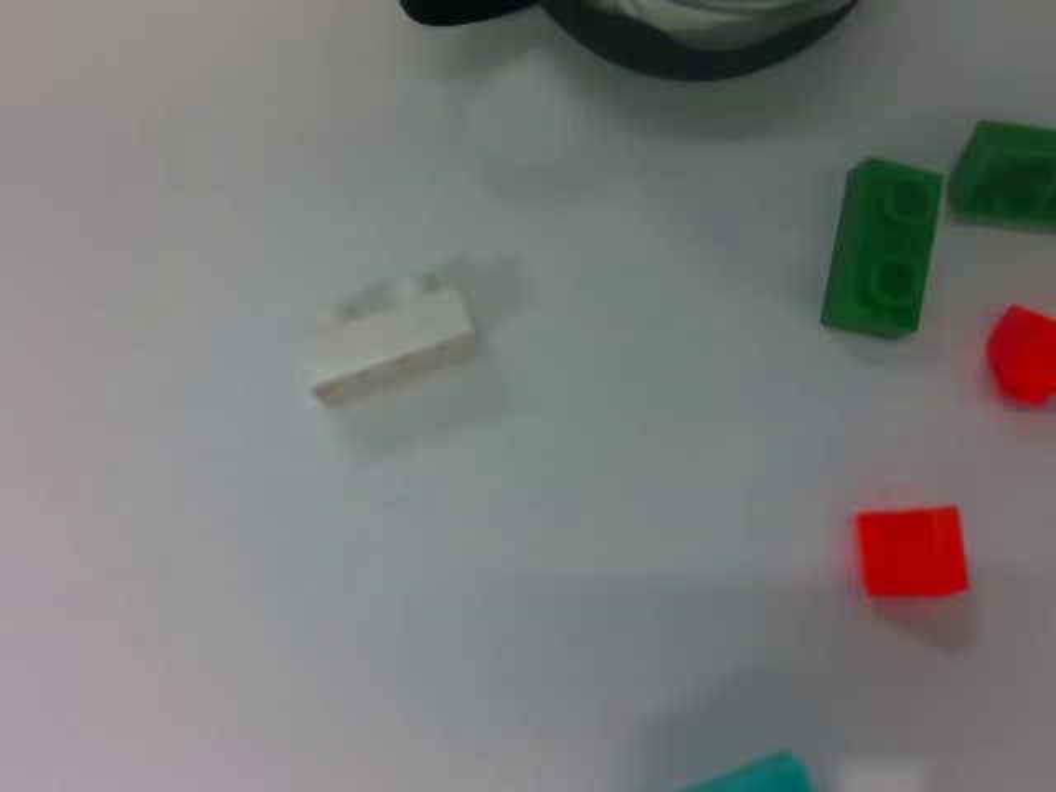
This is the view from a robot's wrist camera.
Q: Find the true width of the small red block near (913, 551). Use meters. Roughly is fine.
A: The small red block near (913, 551): about 0.02 meters.
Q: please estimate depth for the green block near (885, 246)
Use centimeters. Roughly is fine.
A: It's 20 centimeters away.
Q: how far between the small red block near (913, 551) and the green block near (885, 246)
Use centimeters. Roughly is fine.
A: Around 6 centimeters, point to point.
